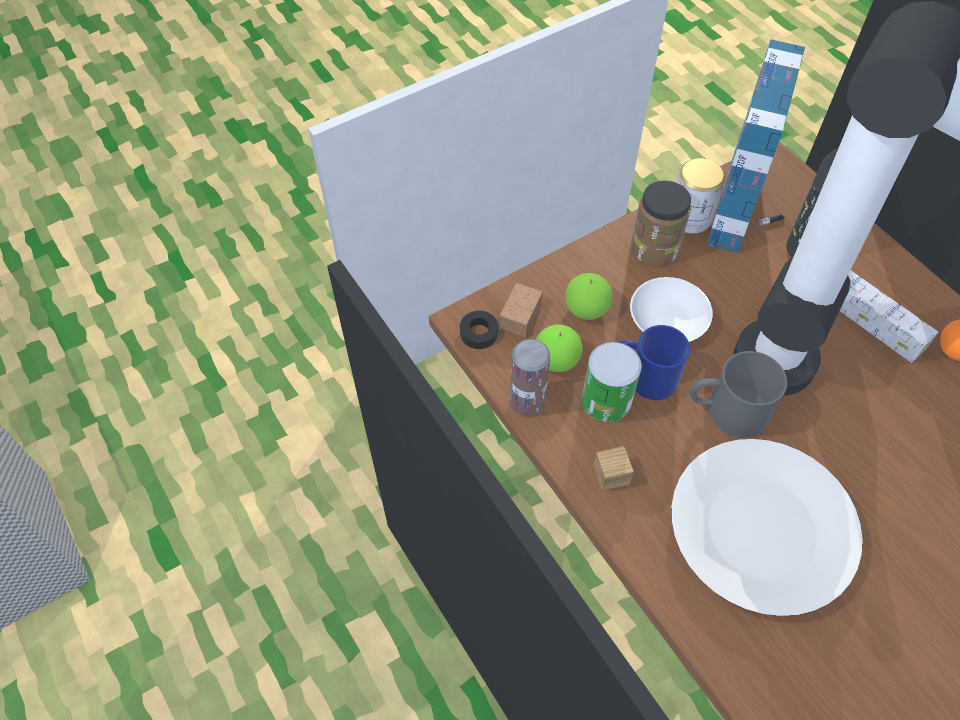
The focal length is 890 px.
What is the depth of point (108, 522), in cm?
199.5
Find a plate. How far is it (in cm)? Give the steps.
Location: (766, 527)
Edges: (697, 457), (836, 597)
Span in pixels = √((836 - 697)² + (597 - 457)²) = 197 px
Physical span ≈ 25.3 cm
Depth = focal length × physical span / span in pixels = 890 × 25.3 / 197 = 114.3 cm
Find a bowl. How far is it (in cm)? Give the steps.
Location: (672, 306)
Edges: (631, 298), (711, 315)
Span in pixels = √((711 - 631)² + (315 - 298)²) = 82 px
Physical span ≈ 12.8 cm
Depth = focal length × physical span / span in pixels = 890 × 12.8 / 82 = 138.9 cm
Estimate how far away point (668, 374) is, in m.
1.281
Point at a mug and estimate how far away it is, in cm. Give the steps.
Location: (749, 385)
Edges: (713, 421), (777, 362)
Span in pixels = √((777 - 713)² + (421 - 362)²) = 87 px
Physical span ≈ 12.4 cm
Depth = focal length × physical span / span in pixels = 890 × 12.4 / 87 = 126.9 cm
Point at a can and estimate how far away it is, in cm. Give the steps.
Location: (529, 377)
Edges: (511, 376), (547, 378)
Span in pixels = √((547 - 511)² + (378 - 376)²) = 36 px
Physical span ≈ 5.0 cm
Depth = focal length × physical span / span in pixels = 890 × 5.0 / 36 = 123.6 cm
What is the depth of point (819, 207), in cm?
108.2
